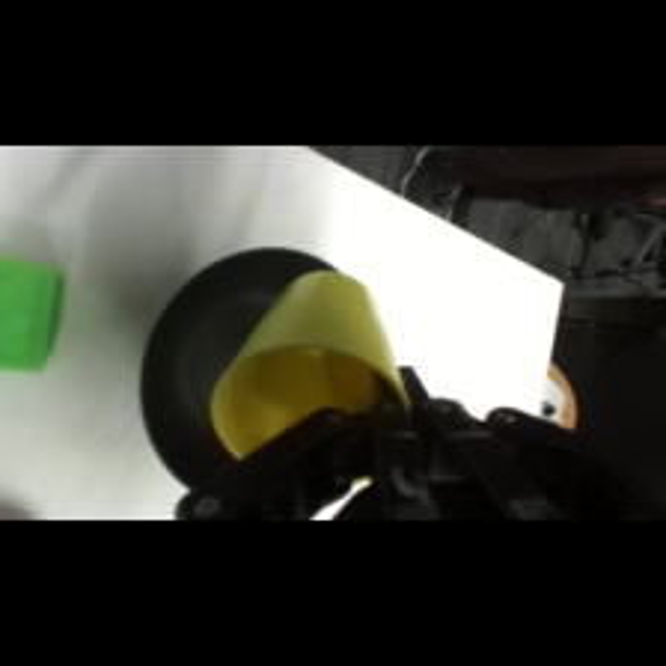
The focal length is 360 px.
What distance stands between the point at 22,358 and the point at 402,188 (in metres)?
1.321

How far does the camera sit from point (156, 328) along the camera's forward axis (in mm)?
196

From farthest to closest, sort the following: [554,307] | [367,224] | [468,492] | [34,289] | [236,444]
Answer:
1. [554,307]
2. [367,224]
3. [34,289]
4. [236,444]
5. [468,492]

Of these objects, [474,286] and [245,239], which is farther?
[474,286]

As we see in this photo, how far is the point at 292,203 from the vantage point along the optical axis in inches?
11.74

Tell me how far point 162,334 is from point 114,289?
5.9cm

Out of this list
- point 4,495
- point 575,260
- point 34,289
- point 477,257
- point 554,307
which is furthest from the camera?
point 575,260

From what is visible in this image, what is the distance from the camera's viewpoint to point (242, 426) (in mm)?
150

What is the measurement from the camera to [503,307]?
465 millimetres

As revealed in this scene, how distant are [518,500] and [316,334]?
0.076 meters

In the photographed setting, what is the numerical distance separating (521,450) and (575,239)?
2.109 meters

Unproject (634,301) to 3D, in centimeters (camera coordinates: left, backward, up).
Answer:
(-86.5, -103.5, 10.3)

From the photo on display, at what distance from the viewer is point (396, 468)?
0.083 meters

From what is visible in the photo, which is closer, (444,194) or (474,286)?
(474,286)

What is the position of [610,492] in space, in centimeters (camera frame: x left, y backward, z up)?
(-6.9, -9.0, -3.9)

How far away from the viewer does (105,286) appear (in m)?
0.234

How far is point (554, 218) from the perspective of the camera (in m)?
1.691

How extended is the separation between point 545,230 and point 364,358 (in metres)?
1.887

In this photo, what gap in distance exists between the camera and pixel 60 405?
0.744 feet

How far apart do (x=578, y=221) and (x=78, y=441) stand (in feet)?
6.979

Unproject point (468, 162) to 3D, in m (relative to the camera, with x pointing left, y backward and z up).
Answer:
(-0.426, -1.143, 0.560)

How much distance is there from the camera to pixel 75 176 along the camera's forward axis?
22.0 centimetres

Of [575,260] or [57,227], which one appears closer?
[57,227]
